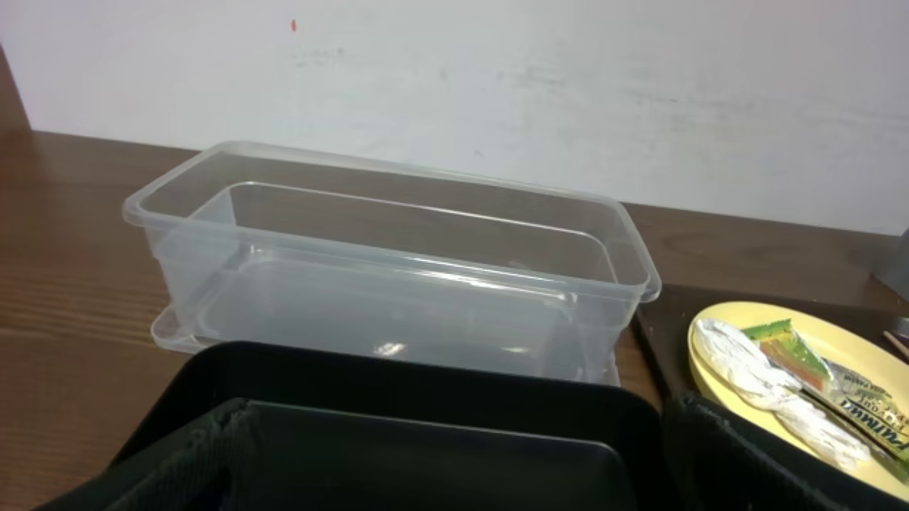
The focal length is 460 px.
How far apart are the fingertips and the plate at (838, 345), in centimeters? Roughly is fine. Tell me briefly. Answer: Looks like 43 cm.
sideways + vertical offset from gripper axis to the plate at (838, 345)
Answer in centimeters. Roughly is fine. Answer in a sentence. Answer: It's 31 cm to the right and 16 cm down.
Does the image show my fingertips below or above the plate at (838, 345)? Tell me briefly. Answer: The fingertips appear below the plate at (838, 345) in the image.
